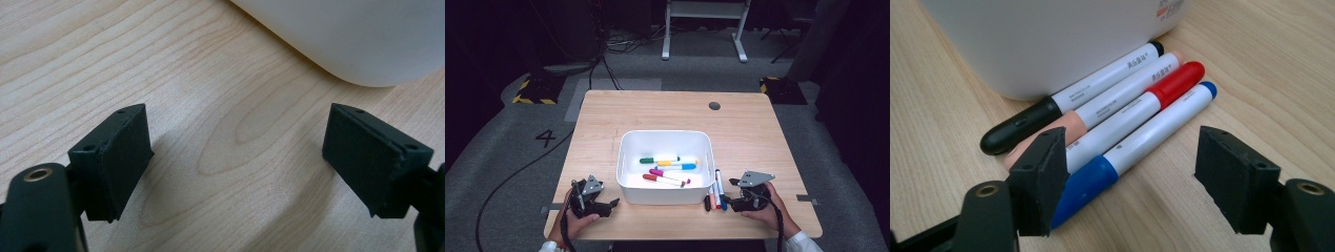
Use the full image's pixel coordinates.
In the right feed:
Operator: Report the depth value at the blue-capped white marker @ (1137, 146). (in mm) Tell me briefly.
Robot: The distance between the lens and the blue-capped white marker @ (1137, 146) is 126 mm.
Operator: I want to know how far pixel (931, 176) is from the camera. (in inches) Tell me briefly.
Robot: Measured from the camera, pixel (931, 176) is 5 in away.
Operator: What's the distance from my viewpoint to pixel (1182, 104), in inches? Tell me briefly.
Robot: Pixel (1182, 104) sits 5 in from the camera.
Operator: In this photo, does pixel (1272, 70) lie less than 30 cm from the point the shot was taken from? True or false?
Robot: true
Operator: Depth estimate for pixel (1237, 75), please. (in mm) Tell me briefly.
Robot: From where the picture was taken, pixel (1237, 75) is about 172 mm away.
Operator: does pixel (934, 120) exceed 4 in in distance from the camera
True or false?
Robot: true
